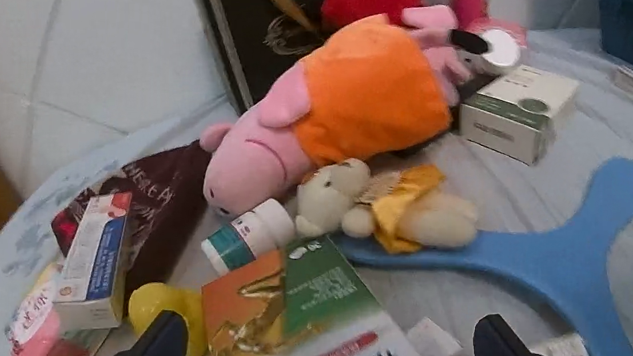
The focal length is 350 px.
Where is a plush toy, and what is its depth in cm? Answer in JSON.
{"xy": [402, 208], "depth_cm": 18.4}
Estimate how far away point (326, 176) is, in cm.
21.3
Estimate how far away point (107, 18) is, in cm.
40.3
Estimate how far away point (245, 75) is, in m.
0.373
